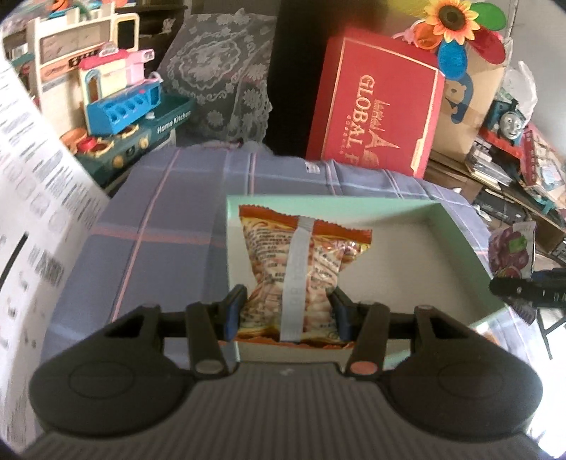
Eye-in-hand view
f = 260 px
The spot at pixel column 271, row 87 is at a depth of 80.9cm.
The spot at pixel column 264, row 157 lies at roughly 53.1cm from the camera.
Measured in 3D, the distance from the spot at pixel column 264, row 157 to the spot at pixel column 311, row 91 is 40.0cm.
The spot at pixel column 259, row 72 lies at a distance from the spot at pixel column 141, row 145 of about 47.1cm.
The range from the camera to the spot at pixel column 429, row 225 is 45.0cm.
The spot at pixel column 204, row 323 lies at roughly 8.1cm from the camera.
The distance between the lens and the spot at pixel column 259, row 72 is 80.0cm.
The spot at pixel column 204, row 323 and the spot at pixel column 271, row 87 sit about 88.7cm from each other.
